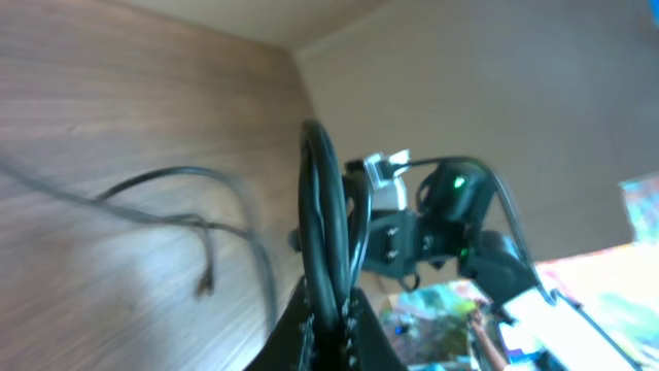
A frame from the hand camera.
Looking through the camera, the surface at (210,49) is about sixty-one centimetres away.
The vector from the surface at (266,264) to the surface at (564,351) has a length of forty-three centimetres.
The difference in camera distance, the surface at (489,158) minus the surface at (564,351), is forty-nine centimetres.
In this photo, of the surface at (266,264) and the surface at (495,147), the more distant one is the surface at (495,147).
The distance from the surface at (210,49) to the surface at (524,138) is seventy-four centimetres.
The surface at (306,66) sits ninety-six centimetres from the camera.
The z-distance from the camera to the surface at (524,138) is eighty-two centimetres.
